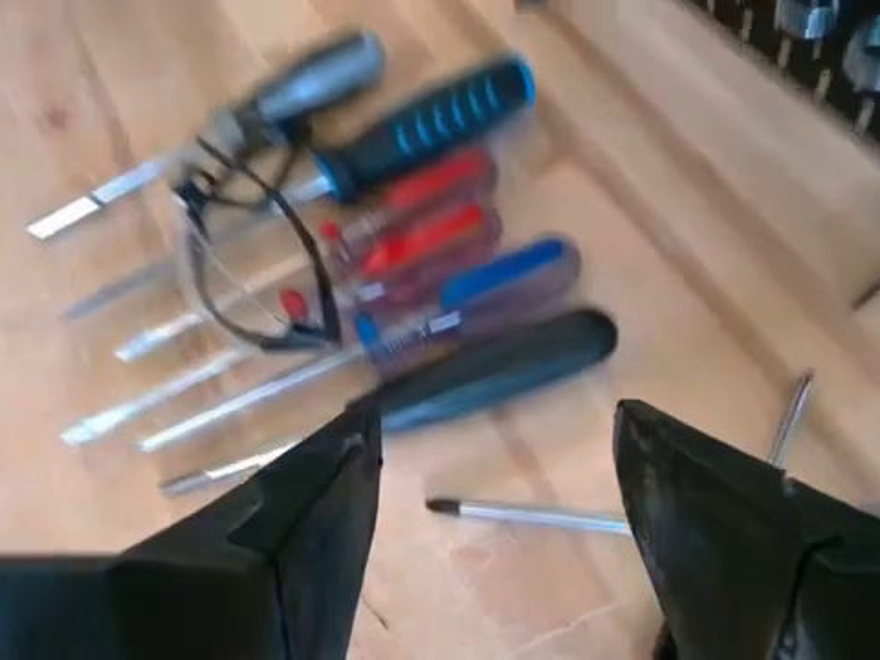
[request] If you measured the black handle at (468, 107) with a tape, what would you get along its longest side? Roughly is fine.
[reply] I'd say 12 cm.
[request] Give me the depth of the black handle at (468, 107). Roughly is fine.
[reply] Approximately 30 cm.
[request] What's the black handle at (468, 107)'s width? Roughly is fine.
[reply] Close to 3 cm.
